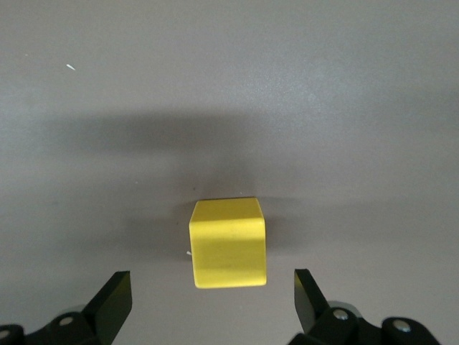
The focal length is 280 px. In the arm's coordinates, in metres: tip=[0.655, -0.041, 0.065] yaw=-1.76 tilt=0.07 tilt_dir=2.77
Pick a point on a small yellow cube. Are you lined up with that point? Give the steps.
Small yellow cube: pixel (228, 242)
Where the gripper would land: (215, 257)
Error right in the image ≈ 0.009 m
Error up in the image ≈ 0.011 m
Image right, in the arm's axes = (cos(yaw), sin(yaw)) = (cos(-1.76), sin(-1.76)) = (-0.188, -0.982)
Image up, in the arm's axes = (-sin(yaw), cos(yaw)) = (0.982, -0.188)
Move = error right · image right + error up · image up = 0.009 · (-0.188, -0.982) + 0.011 · (0.982, -0.188) = (0.009, -0.011) m
New position = tip + move = (0.655, -0.041) + (0.009, -0.011) = (0.664, -0.052) m
Length of the move = √(0.009² + (-0.011)²) = 0.014 m
Lined up (within 0.02 m)? 0.014 < 0.02, so yes
